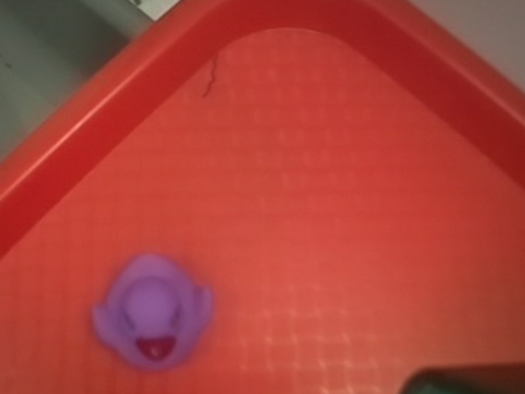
> What does the duck measure across (meters)?
0.031
